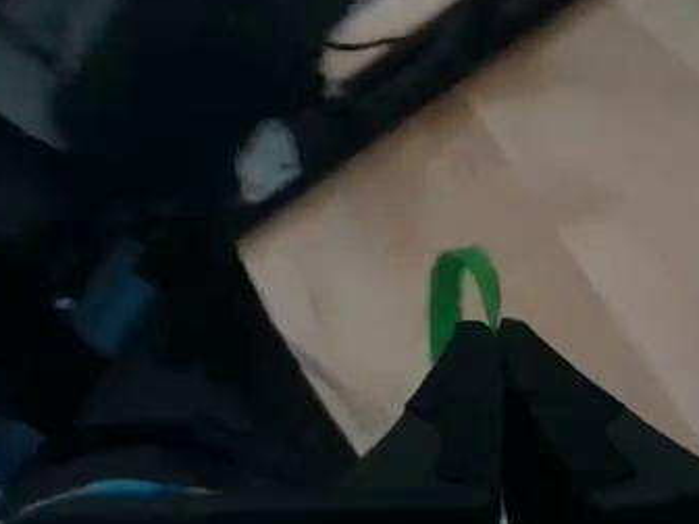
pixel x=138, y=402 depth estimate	14.1 centimeters.
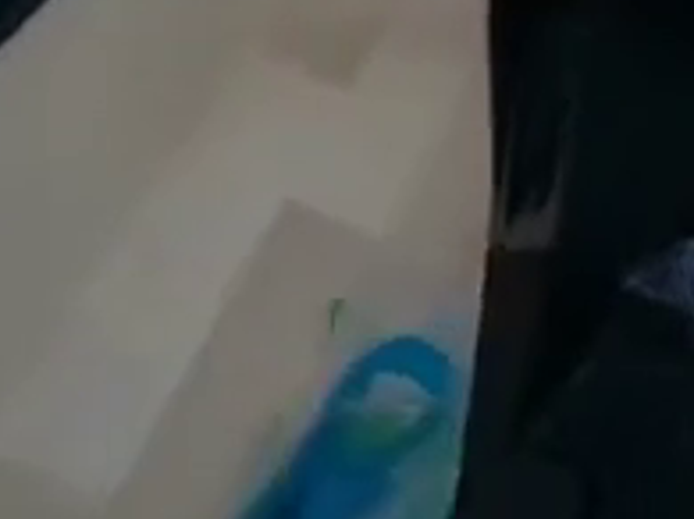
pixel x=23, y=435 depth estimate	37.5 centimeters.
